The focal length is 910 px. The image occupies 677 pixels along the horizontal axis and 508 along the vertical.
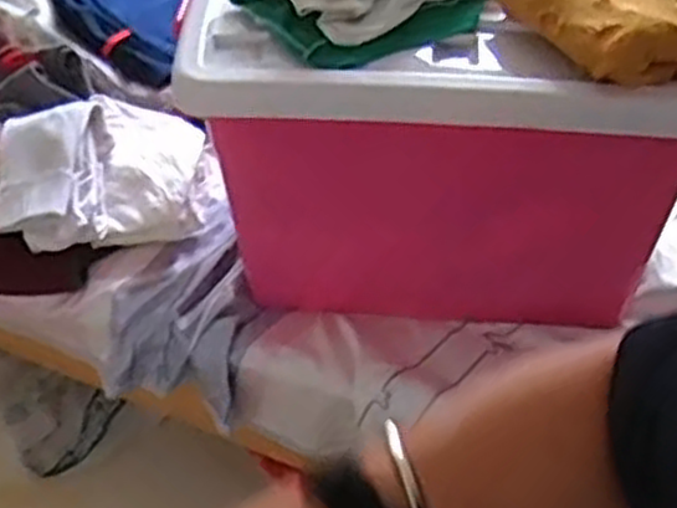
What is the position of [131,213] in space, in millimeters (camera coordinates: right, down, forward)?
(-274, -54, 1211)

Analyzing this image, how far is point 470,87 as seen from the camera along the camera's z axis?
87.0cm

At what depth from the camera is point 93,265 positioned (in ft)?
4.05

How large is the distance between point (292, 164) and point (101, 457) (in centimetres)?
80.2

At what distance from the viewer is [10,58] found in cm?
133.4

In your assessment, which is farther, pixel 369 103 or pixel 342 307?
pixel 342 307

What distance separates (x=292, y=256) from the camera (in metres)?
1.10

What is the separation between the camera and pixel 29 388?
154.2cm

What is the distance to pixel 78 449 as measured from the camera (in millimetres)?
1531

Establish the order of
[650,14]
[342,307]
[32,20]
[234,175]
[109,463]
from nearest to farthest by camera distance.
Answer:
[650,14], [234,175], [342,307], [32,20], [109,463]

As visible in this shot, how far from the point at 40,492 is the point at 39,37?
2.417 feet

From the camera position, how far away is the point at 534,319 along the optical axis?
1144mm

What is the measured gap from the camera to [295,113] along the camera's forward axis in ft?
2.96

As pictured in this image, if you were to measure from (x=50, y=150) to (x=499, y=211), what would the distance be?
585 mm

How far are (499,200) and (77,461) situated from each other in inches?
35.88

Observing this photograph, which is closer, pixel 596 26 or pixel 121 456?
pixel 596 26

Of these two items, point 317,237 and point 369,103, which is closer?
point 369,103

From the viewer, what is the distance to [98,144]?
1.23 meters

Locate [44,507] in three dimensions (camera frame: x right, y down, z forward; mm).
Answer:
(-492, 424, 1515)

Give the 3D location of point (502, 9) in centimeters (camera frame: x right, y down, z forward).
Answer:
(17.1, -25.4, 96.2)

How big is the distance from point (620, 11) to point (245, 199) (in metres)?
0.44

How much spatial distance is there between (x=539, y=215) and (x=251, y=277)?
368mm

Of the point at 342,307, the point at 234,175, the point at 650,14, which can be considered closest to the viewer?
the point at 650,14
